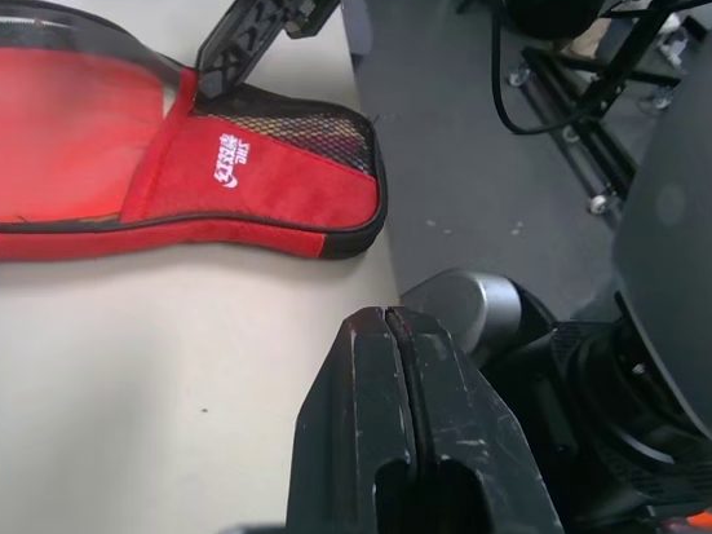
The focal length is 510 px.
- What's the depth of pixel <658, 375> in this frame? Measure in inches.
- 9.2 inches
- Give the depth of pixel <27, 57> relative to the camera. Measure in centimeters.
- 28.4 centimeters
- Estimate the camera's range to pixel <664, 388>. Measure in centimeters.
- 23.1 centimeters
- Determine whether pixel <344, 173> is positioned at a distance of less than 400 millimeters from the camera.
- yes
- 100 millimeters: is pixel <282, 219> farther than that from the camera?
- yes
